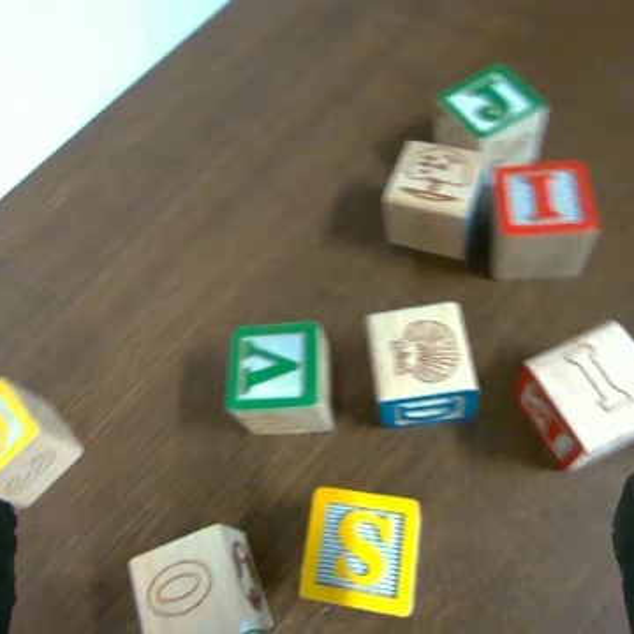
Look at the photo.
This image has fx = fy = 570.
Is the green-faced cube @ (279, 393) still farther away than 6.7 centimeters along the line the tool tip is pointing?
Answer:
yes
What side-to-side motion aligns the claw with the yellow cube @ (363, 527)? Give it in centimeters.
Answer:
It comes to 2.0 centimeters right.
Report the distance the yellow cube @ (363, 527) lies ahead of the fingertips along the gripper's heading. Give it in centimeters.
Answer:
Still 4.8 centimeters.
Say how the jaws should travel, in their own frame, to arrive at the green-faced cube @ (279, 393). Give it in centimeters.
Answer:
Go 0.5 centimeters left, 3.1 centimeters down and 8.4 centimeters forward.
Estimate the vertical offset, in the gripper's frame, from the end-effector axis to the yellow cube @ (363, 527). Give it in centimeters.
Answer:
For the arm to point straight at the yellow cube @ (363, 527), its up/down shift in the tool frame is 5.2 centimeters down.
